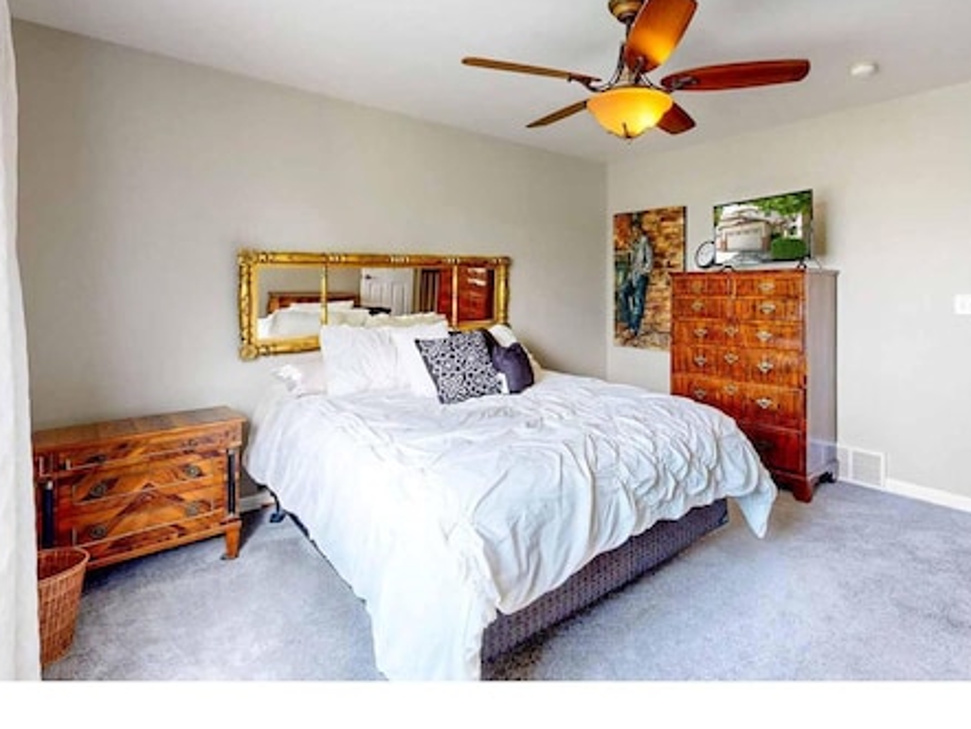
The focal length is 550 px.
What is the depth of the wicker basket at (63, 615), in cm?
180.9
